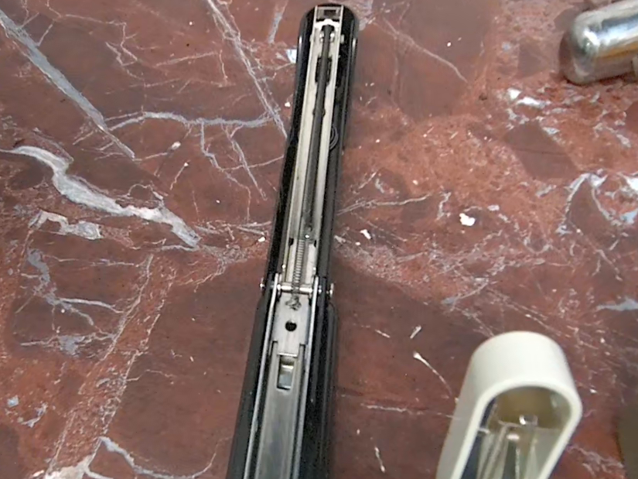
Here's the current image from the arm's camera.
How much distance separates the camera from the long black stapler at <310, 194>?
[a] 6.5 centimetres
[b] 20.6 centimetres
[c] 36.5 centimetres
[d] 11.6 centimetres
b

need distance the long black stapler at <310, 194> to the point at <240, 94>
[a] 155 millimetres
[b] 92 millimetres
b

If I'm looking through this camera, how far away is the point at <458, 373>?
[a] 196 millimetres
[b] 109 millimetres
a

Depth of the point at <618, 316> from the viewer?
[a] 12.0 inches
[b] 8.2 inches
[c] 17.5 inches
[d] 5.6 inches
b

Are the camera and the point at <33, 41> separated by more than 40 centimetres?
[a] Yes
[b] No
b

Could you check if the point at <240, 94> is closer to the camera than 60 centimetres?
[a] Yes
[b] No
a

